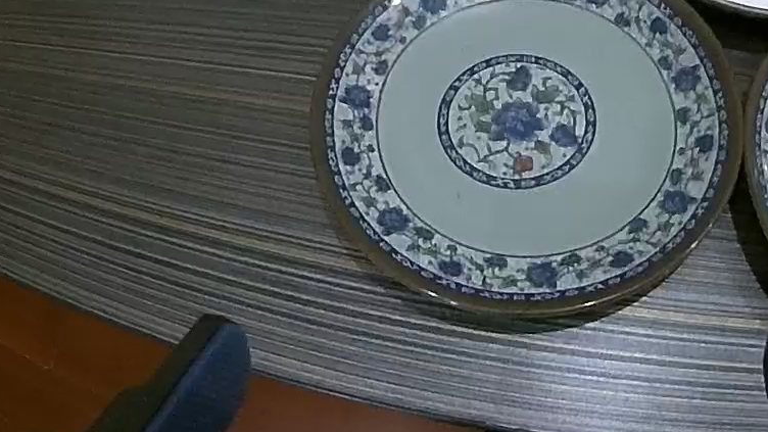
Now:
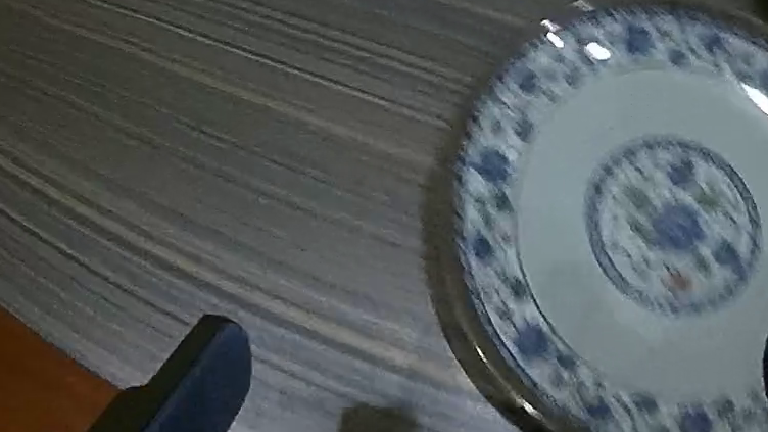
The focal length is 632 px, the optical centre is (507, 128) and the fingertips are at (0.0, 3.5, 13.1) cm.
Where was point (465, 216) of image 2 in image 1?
[335, 135]
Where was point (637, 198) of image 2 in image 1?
[480, 104]
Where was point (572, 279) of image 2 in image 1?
[427, 171]
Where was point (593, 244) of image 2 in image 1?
[444, 144]
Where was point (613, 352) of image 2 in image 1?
[465, 224]
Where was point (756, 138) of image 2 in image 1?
[586, 41]
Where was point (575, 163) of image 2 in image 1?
[425, 86]
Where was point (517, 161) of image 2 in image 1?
[377, 91]
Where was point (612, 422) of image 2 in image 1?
[463, 275]
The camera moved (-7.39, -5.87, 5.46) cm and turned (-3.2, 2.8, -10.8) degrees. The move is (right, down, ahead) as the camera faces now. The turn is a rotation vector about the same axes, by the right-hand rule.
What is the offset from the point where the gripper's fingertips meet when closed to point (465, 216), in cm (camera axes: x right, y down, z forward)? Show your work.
Match in image 1: (335, 135)
Lens distortion: small
Without the rotation = (335, 135) rotated by (3.2, -2.8, 10.8) degrees = (306, 64)
Shift in x = 306 − 465 = -159 px
Pixels from centre = 306 − 507 = -201 px
Depth = (focal length × move right − pixels from centre × move ahead) ÷ shift = (632 × (-7.39) − (-201) × 5.46) ÷ (-159) = (-4670.48 − (-1097.46)) ÷ (-159) = -3573.02 ÷ (-159) = 22.5 cm
Right of the camera = (x − centre x) × depth ÷ focal length = (465 − 507) × 22.5 ÷ 632 = -1.5 cm
Down from the camera = (y − centre y) × depth ÷ focal length = (216 − 128) × 22.5 ÷ 632 = 3.1 cm
Offset = (right, down, depth) − fingertips = (-1.5, 3.1, 22.5) − (0.0, 3.5, 13.1) = (-1.5, -0.4, 9.4) cm
If I closed now, would that point be between the fingertips? no
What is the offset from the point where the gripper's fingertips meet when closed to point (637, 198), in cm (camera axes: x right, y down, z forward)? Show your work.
Match in image 1: (480, 104)
Lens distortion: small
Without the rotation = (480, 104) rotated by (3.2, -2.8, 10.8) degrees = (457, 61)
Shift in x = 457 − 637 = -180 px
Pixels from centre = 457 − 507 = -50 px
Depth = (focal length × move right − pixels from centre × move ahead) ÷ shift = (632 × (-7.39) − (-50) × 5.46) ÷ (-180) = (-4670.48 − (-273)) ÷ (-180) = -4397.48 ÷ (-180) = 24.4 cm
Right of the camera = (x − centre x) × depth ÷ focal length = (637 − 507) × 24.4 ÷ 632 = 5.0 cm
Down from the camera = (y − centre y) × depth ÷ focal length = (198 − 128) × 24.4 ÷ 632 = 2.7 cm
Offset = (right, down, depth) − fingertips = (5.0, 2.7, 24.4) − (0.0, 3.5, 13.1) = (5.0, -0.8, 11.3) cm
If I closed now, would that point be between the fingertips? no
